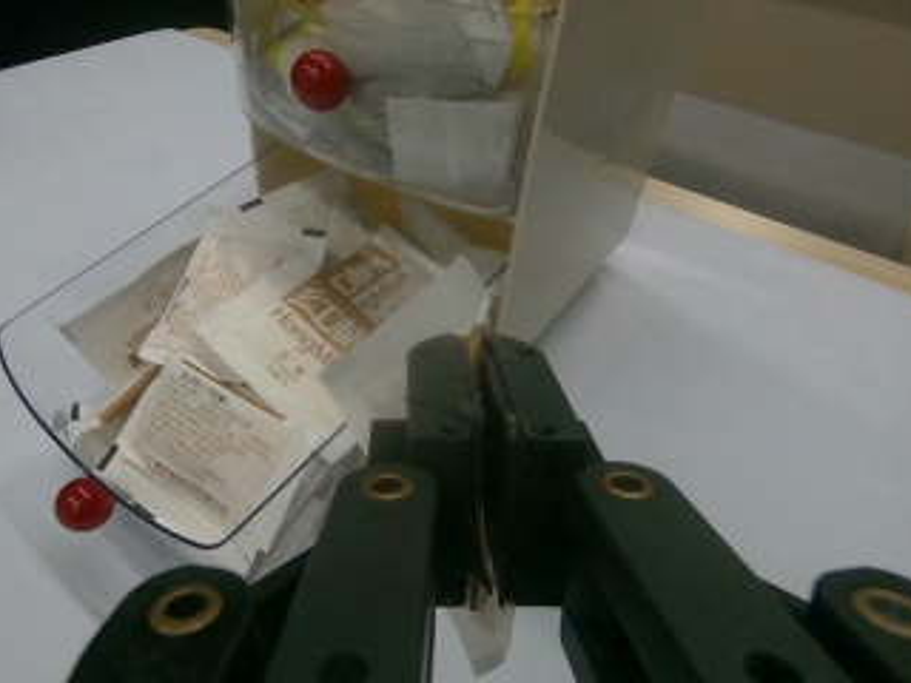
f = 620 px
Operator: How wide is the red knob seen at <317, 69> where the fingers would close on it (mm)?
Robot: ~17 mm
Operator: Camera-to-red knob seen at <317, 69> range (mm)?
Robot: ~179 mm
